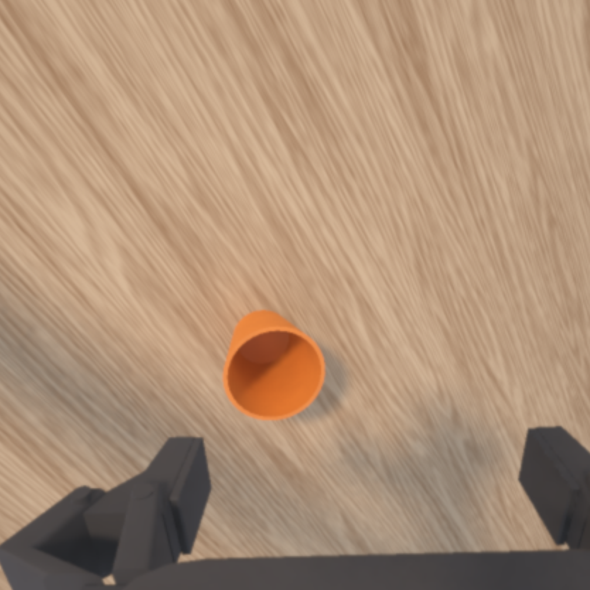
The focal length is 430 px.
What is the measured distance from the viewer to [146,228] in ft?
1.112

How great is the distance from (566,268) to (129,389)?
0.431 m

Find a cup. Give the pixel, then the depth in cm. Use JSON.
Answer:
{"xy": [272, 367], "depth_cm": 37.3}

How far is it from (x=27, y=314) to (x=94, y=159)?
12.7 centimetres

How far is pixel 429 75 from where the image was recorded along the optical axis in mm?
350

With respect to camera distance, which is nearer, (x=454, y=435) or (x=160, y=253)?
(x=160, y=253)

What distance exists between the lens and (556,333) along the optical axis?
438mm

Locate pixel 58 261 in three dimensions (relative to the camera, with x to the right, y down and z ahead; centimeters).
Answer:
(-17.4, -2.4, 33.3)

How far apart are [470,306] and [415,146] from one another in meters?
0.160

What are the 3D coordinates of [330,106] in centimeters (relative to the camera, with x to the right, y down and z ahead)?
(2.8, -14.4, 34.2)

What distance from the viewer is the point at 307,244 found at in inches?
14.37

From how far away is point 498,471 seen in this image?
0.473 metres

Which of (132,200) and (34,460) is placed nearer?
(132,200)

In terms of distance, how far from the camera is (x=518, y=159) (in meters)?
0.381

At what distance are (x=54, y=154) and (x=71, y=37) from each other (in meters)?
0.075

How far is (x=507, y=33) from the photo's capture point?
35.3cm

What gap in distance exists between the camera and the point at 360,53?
0.336 meters

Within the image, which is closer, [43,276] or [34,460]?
[43,276]
